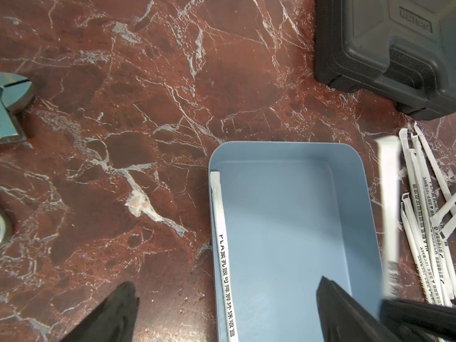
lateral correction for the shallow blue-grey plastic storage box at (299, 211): Right
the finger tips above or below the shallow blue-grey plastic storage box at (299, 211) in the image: Below
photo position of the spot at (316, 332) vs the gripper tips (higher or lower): Lower
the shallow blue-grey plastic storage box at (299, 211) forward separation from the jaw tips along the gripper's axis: 14cm
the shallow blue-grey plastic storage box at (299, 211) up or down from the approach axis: Down
